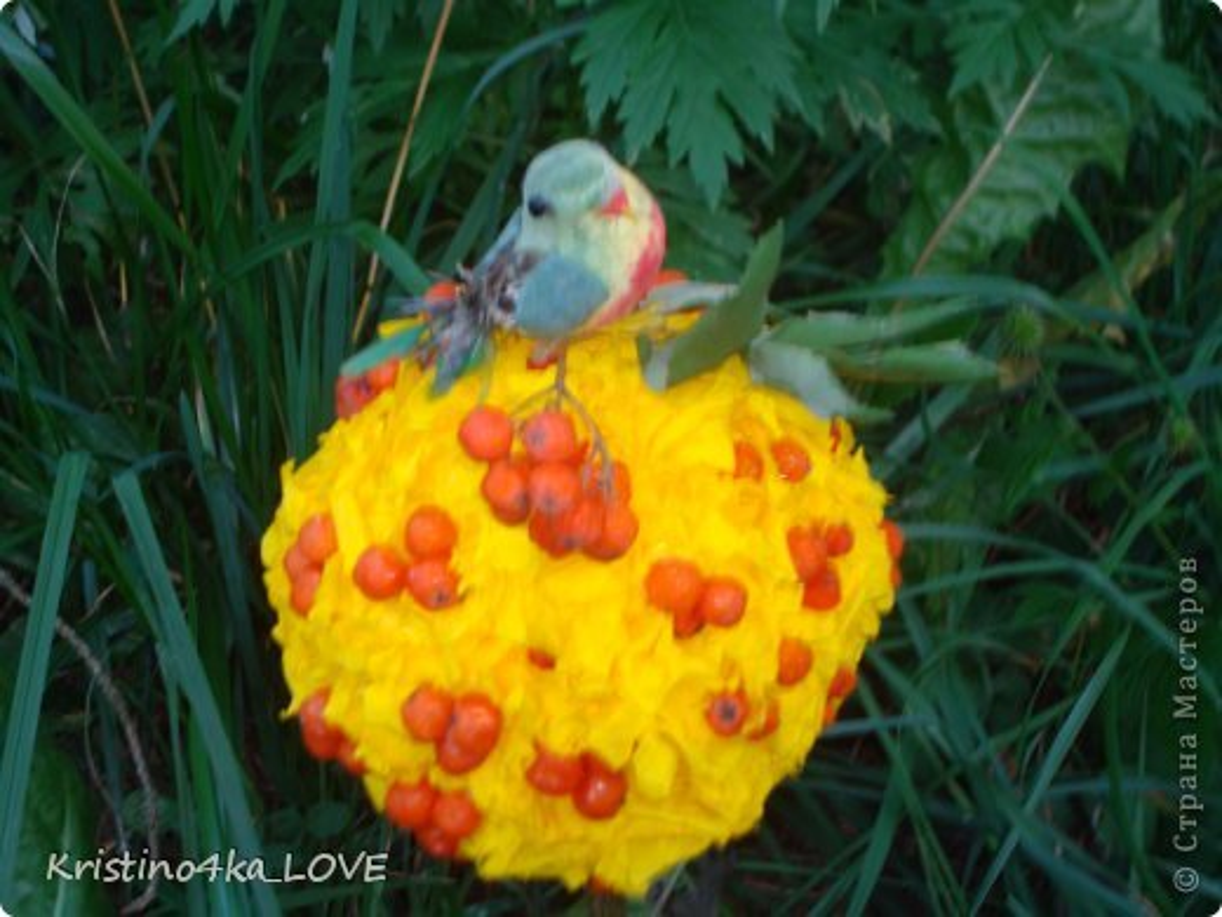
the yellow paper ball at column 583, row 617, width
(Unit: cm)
Approx. 10.5 cm.
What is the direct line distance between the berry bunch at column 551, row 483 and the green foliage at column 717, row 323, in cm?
Approx. 3.9 cm.
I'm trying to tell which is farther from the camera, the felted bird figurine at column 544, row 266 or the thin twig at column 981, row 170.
The thin twig.
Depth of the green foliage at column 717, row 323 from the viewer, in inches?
Approx. 16.3 in.
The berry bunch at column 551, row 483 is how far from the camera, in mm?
Approx. 409 mm.
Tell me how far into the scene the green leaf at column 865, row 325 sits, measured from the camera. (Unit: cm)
Approx. 43.5 cm.
